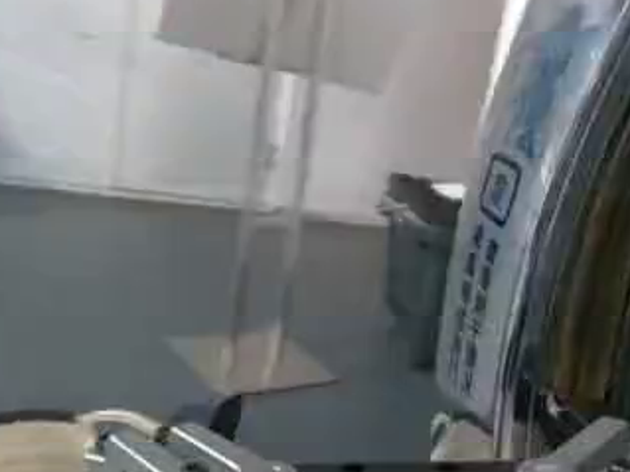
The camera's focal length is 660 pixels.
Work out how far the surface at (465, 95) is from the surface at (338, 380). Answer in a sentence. The distance from the surface at (465, 95) to the surface at (338, 380) is 189 centimeters.
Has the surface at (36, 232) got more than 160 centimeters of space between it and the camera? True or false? True
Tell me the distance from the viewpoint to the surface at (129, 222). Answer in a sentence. The camera sees the surface at (129, 222) at a depth of 257 centimeters.
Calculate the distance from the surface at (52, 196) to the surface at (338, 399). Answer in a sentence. From the surface at (52, 196) to the surface at (338, 399) it is 196 centimeters.
